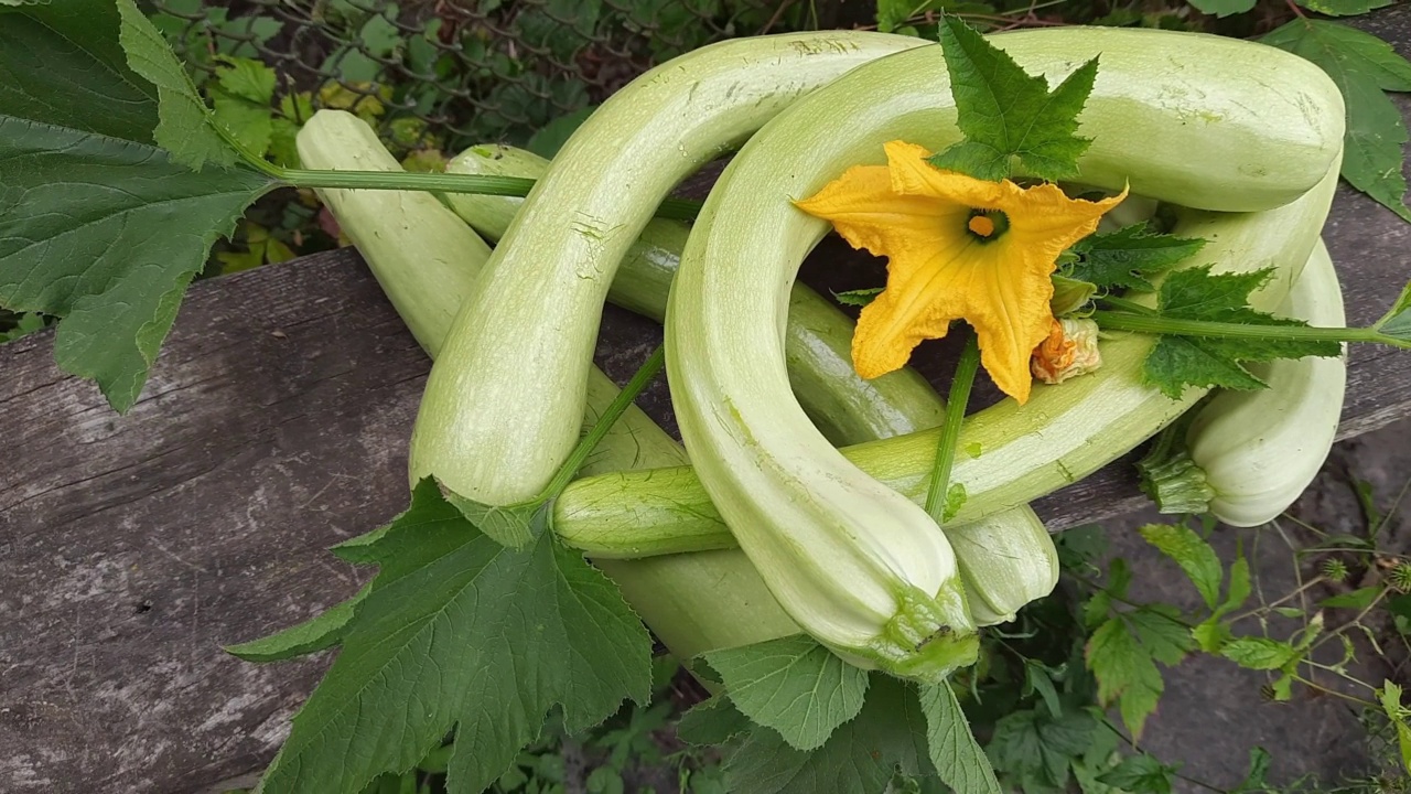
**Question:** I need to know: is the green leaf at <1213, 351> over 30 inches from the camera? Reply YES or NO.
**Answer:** NO.

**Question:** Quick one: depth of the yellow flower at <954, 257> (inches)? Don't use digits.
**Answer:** Nineteen inches.

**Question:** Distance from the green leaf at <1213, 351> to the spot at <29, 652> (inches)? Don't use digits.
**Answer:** Twenty-five inches.

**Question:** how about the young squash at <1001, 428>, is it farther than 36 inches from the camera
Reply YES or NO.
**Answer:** NO.

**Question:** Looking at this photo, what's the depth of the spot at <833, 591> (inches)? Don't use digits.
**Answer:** Sixteen inches.

